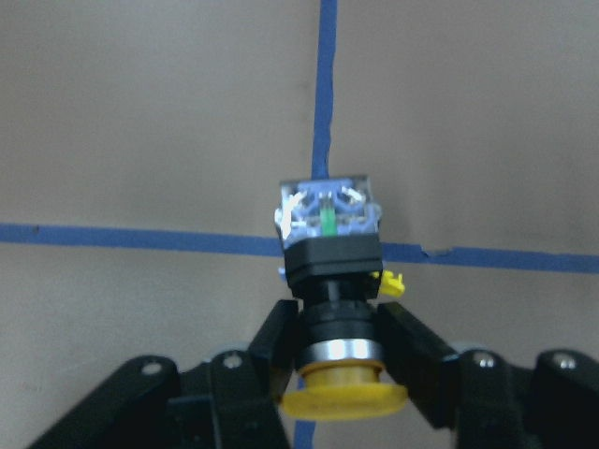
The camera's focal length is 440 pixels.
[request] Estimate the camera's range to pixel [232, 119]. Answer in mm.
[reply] 233 mm
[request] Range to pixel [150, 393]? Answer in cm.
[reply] 9.8 cm
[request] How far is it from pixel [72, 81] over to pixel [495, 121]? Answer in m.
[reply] 0.230 m
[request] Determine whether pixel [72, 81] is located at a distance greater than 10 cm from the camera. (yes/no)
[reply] yes
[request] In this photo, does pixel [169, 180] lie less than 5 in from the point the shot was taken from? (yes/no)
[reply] no
